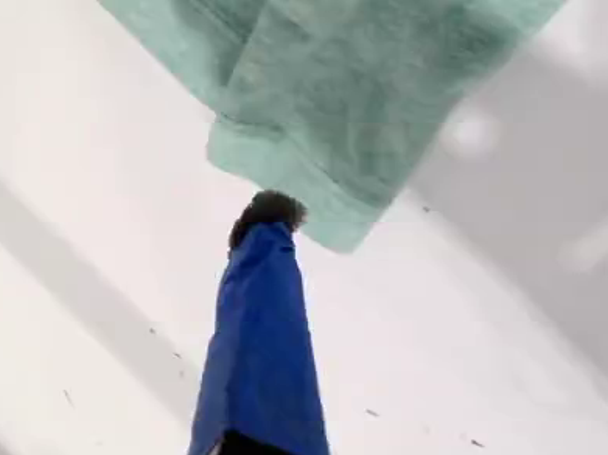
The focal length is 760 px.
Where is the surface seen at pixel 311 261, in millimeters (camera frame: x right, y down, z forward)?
(2, 10, 230)

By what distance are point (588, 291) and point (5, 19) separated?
0.199m

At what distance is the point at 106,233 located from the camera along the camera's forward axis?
274mm

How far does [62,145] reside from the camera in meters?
0.264

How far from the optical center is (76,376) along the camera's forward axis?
325 millimetres

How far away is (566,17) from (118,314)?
0.628 ft

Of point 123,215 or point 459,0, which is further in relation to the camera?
point 123,215

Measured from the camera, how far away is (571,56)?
0.177 metres

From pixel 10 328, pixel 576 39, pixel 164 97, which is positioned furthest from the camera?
pixel 10 328

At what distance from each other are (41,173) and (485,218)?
0.161 metres

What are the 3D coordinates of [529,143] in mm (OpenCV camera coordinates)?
(53, -20, 189)

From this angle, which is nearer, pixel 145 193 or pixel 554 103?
pixel 554 103

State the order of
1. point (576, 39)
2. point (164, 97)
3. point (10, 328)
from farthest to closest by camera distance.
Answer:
point (10, 328)
point (164, 97)
point (576, 39)

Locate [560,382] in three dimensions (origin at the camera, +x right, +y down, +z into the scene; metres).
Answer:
(0.071, 0.043, 0.218)

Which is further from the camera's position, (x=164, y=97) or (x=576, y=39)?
(x=164, y=97)

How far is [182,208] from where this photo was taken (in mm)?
252

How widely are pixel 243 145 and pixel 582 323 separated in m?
0.106

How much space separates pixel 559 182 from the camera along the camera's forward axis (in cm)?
19.1

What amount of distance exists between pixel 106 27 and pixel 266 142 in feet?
0.209

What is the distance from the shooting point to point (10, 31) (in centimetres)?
25.4

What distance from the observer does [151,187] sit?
25.4cm

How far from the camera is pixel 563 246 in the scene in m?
0.198

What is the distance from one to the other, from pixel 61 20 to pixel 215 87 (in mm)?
59
